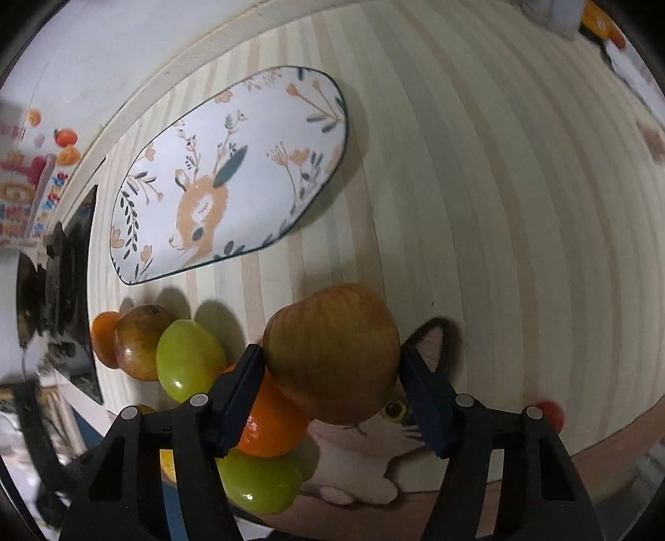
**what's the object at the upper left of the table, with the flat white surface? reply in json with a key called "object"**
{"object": "oval plate with a deer and plant design"}

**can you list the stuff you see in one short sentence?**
there's a black gripper, several round fruits in brown, green and orange, a patterned plate, a cat picture and a striped table surface.

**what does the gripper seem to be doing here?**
it seems to be picking up or moving a round fruit on a table.

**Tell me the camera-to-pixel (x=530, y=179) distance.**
Its depth is about 0.118 meters.

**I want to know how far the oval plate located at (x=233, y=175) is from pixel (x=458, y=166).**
approx 0.160 meters

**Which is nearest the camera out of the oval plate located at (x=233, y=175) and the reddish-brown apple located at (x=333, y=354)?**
Looks like the reddish-brown apple.

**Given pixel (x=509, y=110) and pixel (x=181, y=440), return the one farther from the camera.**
That's pixel (x=509, y=110).

